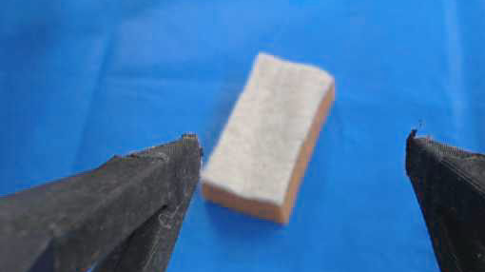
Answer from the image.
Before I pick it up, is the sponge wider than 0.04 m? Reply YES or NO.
YES.
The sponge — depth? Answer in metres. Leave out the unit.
0.369
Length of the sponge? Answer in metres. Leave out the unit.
0.107
